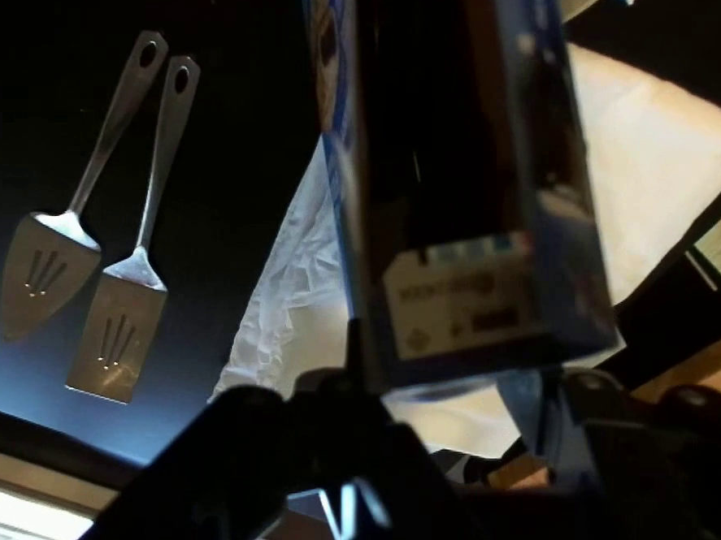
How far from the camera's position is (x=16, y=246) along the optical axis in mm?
440

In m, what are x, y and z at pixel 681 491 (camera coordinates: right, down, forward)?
(0.047, 0.033, 0.090)

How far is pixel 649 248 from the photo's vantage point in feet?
1.443

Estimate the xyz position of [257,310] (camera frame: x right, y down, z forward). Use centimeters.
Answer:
(-8.3, 3.3, 47.2)

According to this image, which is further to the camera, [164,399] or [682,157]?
[164,399]

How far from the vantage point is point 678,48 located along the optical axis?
372 millimetres

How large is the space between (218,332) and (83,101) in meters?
0.205

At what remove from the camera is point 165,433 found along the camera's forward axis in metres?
0.563

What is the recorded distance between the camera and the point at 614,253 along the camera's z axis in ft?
1.452

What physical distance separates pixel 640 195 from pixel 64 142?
15.42 inches

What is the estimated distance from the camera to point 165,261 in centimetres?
45.0

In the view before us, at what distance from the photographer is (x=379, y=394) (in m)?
0.114

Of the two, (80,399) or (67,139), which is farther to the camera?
(80,399)

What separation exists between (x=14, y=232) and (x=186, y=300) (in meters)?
0.135

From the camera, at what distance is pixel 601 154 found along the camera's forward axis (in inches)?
15.75

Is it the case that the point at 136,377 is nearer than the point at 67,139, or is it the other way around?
the point at 67,139

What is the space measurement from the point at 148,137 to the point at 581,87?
281mm
